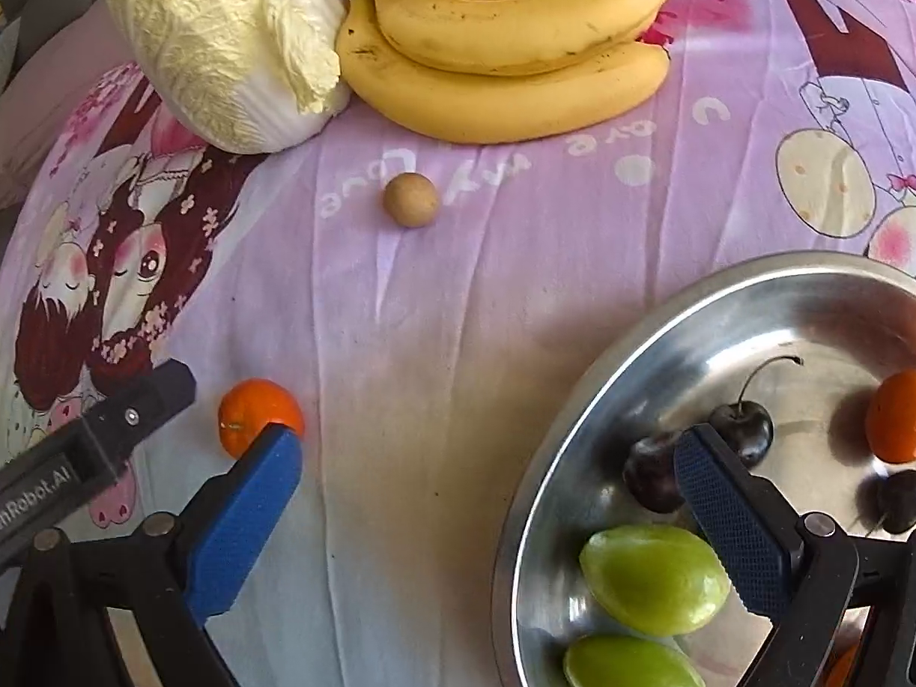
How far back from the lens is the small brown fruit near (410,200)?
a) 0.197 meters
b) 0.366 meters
a)

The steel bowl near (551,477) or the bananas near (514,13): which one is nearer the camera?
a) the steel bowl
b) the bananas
a)

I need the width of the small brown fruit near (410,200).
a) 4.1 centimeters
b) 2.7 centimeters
b)

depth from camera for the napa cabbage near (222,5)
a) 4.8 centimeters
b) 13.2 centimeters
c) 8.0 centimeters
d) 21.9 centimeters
b)

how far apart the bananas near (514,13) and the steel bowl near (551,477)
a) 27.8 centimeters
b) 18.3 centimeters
b)

